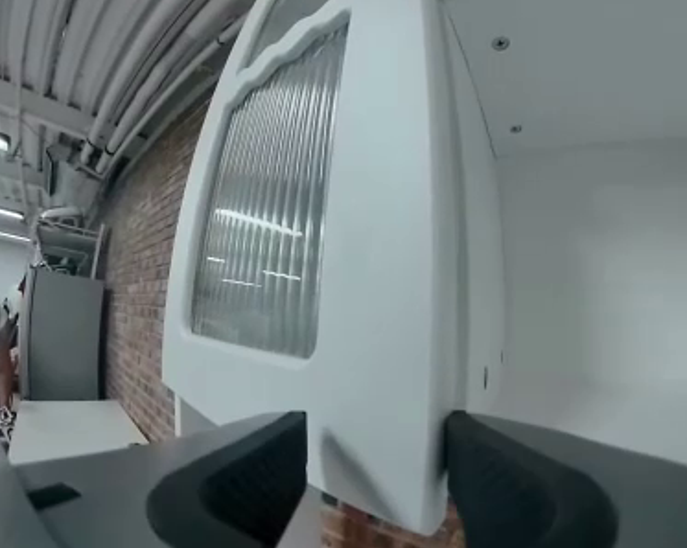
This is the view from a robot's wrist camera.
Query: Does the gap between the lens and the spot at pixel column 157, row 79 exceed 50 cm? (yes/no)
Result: yes
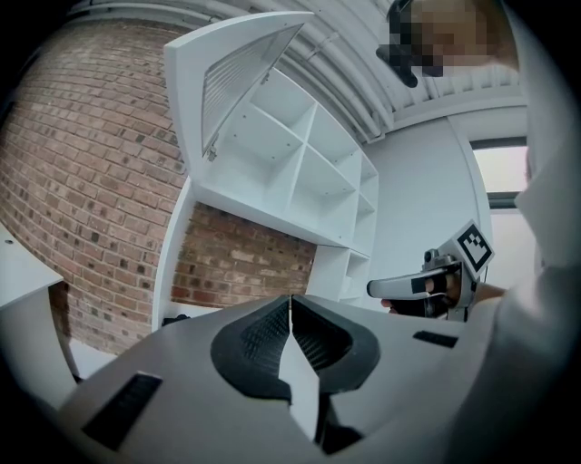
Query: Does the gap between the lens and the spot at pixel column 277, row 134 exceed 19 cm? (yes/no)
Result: yes
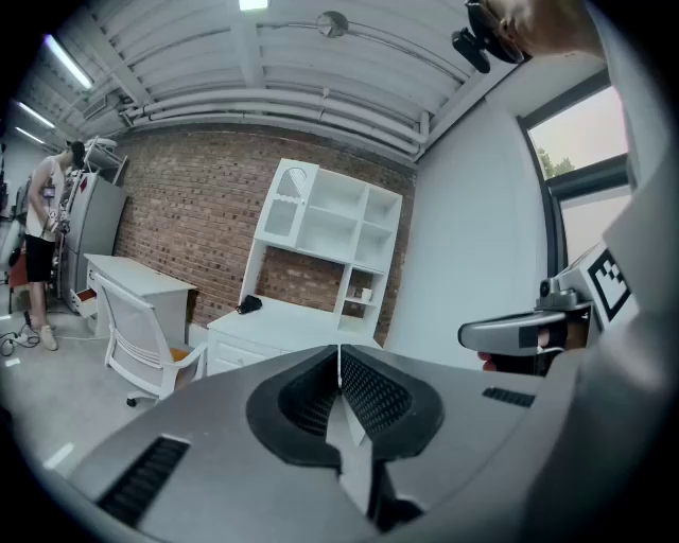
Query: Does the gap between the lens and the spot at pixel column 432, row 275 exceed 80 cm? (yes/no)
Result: yes
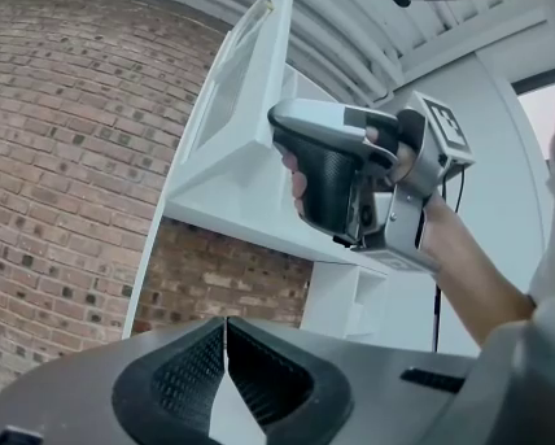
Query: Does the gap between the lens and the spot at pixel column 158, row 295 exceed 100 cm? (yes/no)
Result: no
